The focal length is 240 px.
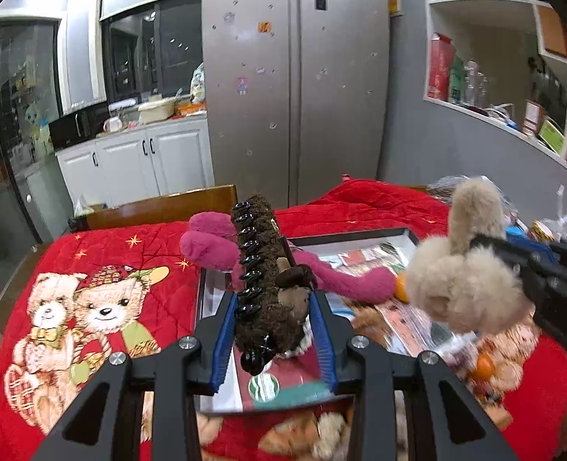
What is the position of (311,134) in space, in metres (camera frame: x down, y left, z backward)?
(-0.472, -0.141, -1.108)

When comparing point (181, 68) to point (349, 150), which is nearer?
point (349, 150)

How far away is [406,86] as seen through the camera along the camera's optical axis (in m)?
0.915

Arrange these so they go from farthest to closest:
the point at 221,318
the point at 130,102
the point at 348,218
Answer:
the point at 130,102 → the point at 348,218 → the point at 221,318

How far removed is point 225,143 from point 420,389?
1171mm

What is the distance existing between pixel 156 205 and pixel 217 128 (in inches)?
26.69

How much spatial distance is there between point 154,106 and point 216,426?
1708 mm

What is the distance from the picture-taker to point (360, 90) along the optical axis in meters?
0.995

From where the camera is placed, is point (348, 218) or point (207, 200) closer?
point (348, 218)

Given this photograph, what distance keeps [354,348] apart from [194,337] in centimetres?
5.7

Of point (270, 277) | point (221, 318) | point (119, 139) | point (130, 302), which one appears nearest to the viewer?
point (221, 318)

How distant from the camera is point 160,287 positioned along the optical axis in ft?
0.967

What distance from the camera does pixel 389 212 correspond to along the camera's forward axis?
1.459 feet

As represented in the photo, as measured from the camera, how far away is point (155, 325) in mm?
244

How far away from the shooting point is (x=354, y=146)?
1172 millimetres

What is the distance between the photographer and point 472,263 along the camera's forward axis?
0.314 ft

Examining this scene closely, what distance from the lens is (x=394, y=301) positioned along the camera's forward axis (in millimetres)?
274

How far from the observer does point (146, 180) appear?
1.481 m

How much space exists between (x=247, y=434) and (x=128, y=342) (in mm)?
173

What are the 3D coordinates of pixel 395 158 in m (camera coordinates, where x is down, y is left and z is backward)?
(-0.387, -0.606, -1.155)

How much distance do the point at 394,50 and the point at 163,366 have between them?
1.436 m

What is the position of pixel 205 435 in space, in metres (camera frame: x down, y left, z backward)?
(0.187, 0.069, -0.150)
